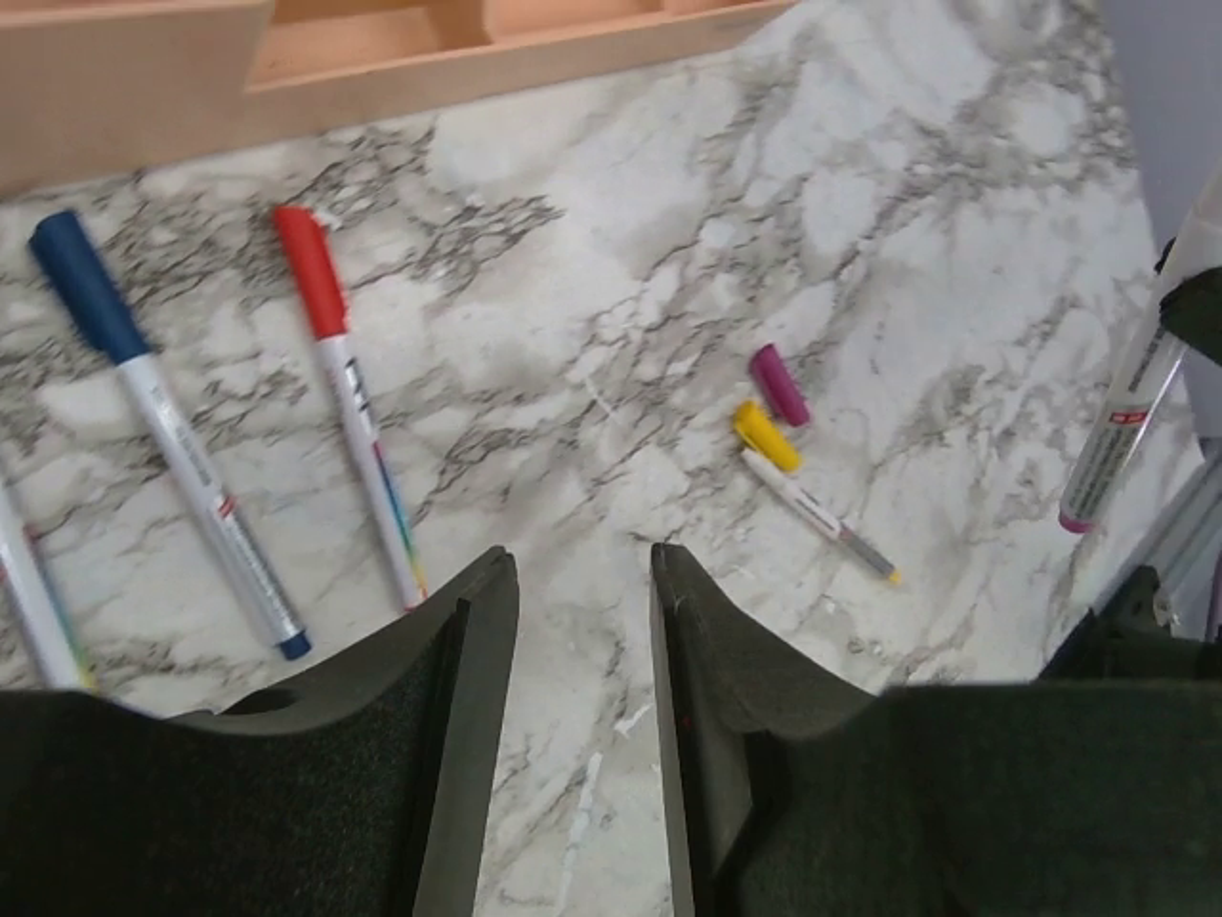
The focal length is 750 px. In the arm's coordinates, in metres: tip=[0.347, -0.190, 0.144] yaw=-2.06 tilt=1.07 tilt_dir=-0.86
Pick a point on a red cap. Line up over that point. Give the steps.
Red cap: at (302, 239)
Where the gripper would land: (395, 549)
Error right in the image ≈ -0.032 m
Error up in the image ≈ 0.096 m
Image right, in the arm's axes = (cos(yaw), sin(yaw)) = (cos(-2.06), sin(-2.06)) = (-0.470, -0.883)
Image up, in the arm's axes = (-sin(yaw), cos(yaw)) = (0.883, -0.470)
Move = error right * image right + error up * image up = -0.032 * (-0.470, -0.883) + 0.096 * (0.883, -0.470) = (0.100, -0.017) m
New position = tip + move = (0.347, -0.190) + (0.100, -0.017) = (0.447, -0.207) m
Length of the move = sqrt(0.100^2 + (-0.017)^2) = 0.101 m
Lined up already (within 0.02 m)? 0.101 >= 0.02, so no
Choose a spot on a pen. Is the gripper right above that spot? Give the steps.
Pen: at (62, 247)
Where the gripper would land: (395, 549)
Error right in the image ≈ -0.093 m
Error up in the image ≈ 0.082 m
Image right, in the arm's axes = (cos(yaw), sin(yaw)) = (cos(-2.06), sin(-2.06)) = (-0.470, -0.883)
Image up, in the arm's axes = (-sin(yaw), cos(yaw)) = (0.883, -0.470)
Move = error right * image right + error up * image up = -0.093 * (-0.470, -0.883) + 0.082 * (0.883, -0.470) = (0.116, 0.044) m
New position = tip + move = (0.347, -0.190) + (0.116, 0.044) = (0.463, -0.146) m
Length of the move = sqrt(0.116^2 + 0.044^2) = 0.124 m
Lined up (within 0.02 m)? 0.124 >= 0.02, so no
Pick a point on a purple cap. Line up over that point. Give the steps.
Purple cap: at (787, 402)
Where the gripper would land: (395, 549)
Error right in the image ≈ 0.185 m
Error up in the image ≈ 0.066 m
Image right, in the arm's axes = (cos(yaw), sin(yaw)) = (cos(-2.06), sin(-2.06)) = (-0.470, -0.883)
Image up, in the arm's axes = (-sin(yaw), cos(yaw)) = (0.883, -0.470)
Move = error right * image right + error up * image up = 0.185 * (-0.470, -0.883) + 0.066 * (0.883, -0.470) = (-0.029, -0.194) m
New position = tip + move = (0.347, -0.190) + (-0.029, -0.194) = (0.318, -0.384) m
Length of the move = sqrt((-0.029)^2 + (-0.194)^2) = 0.196 m
Lined up already (within 0.02 m)? 0.196 >= 0.02, so no
